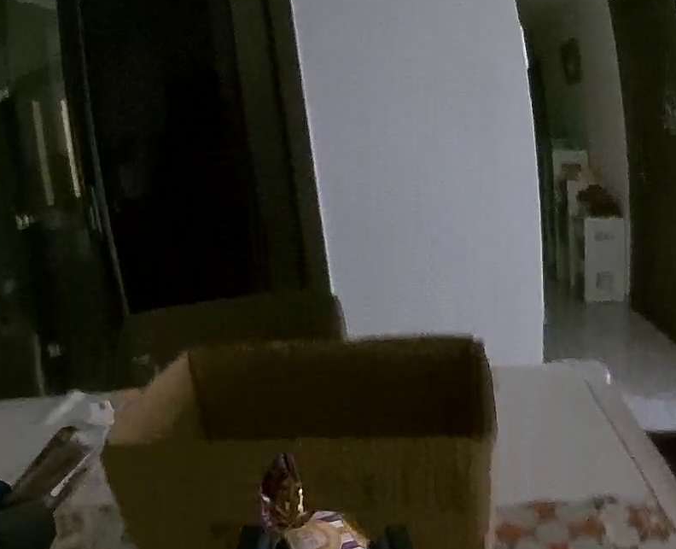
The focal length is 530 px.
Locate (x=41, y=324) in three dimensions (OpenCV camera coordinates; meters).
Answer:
(-1.124, 0.137, 1.779)

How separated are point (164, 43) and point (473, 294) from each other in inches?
48.58

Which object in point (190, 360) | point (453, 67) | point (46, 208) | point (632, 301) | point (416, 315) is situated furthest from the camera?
point (632, 301)

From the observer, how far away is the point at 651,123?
265.8cm

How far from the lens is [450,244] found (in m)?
1.41

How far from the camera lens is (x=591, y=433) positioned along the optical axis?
0.48m

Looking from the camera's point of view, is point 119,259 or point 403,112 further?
point 119,259

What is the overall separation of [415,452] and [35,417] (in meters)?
0.71

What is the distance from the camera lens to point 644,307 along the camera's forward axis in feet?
9.63

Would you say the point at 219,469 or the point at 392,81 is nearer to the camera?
the point at 219,469

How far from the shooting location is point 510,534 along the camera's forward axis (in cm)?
35.5

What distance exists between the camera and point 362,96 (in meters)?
1.35

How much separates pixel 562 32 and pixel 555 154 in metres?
1.06

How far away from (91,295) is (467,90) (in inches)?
54.41

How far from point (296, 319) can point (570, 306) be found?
295.0cm

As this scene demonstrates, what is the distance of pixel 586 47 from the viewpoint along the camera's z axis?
11.028ft

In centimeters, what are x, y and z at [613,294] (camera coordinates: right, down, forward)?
(184.8, 4.8, 322.5)

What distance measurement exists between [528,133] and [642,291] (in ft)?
7.27

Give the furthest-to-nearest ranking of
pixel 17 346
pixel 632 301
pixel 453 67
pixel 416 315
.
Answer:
pixel 632 301, pixel 416 315, pixel 453 67, pixel 17 346

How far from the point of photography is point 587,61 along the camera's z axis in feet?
11.20

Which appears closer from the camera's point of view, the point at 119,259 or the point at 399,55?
the point at 399,55

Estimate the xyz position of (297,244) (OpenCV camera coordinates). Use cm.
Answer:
(-11.8, -9.0, 155.9)

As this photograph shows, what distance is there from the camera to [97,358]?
1775mm
